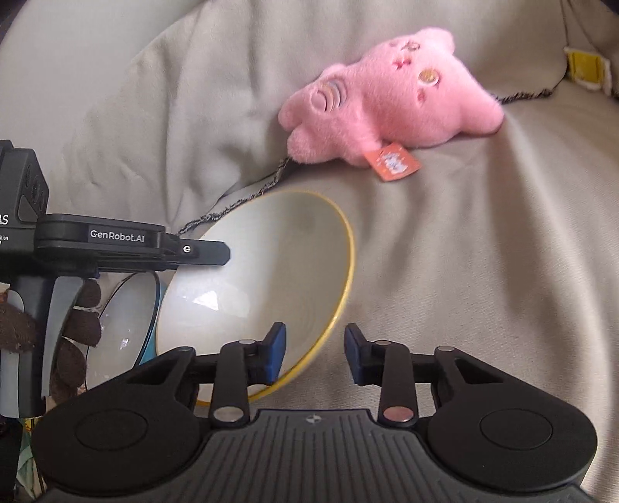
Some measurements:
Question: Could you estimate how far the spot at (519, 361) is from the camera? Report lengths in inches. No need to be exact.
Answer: 5 inches

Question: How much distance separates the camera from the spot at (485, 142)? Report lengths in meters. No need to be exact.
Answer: 0.23 meters

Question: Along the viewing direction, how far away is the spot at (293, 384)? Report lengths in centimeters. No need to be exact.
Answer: 18 centimeters

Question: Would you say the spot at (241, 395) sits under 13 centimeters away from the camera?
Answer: yes

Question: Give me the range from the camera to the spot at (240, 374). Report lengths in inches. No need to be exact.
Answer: 3 inches

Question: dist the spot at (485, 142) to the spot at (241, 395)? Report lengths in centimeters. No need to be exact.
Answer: 29 centimeters

